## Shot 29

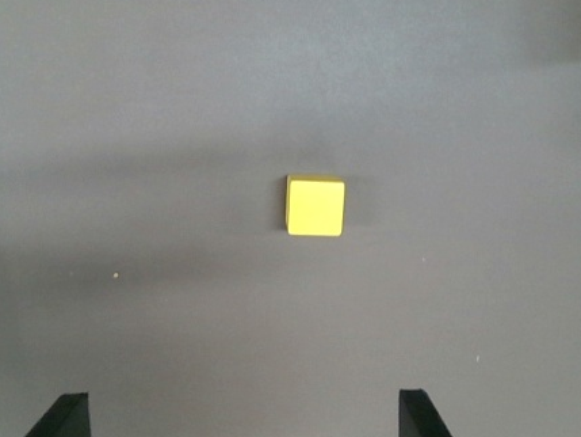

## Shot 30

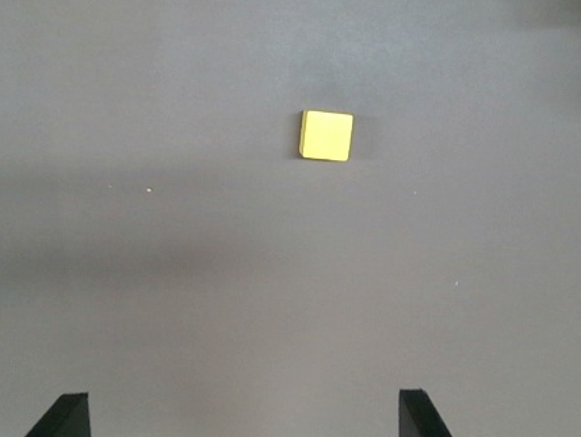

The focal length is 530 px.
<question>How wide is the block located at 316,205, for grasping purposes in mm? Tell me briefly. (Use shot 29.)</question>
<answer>Roughly 54 millimeters.</answer>
